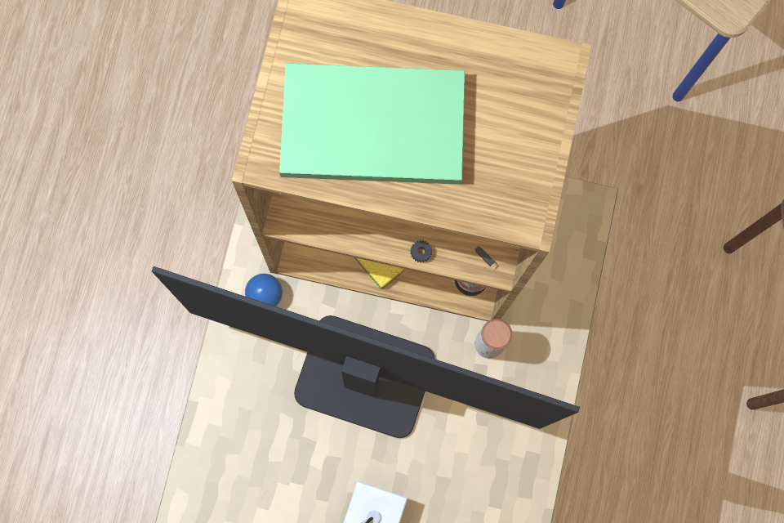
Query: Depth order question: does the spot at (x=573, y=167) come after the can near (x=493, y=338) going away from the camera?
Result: yes
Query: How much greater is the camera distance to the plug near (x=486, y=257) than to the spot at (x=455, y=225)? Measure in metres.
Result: Around 0.31 m, I think.
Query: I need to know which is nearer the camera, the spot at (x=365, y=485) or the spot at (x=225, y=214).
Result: The spot at (x=365, y=485) is nearer.
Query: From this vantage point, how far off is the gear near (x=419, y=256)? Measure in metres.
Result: It's about 1.87 m away.
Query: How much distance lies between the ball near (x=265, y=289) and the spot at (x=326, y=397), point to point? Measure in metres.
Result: Close to 0.22 m.
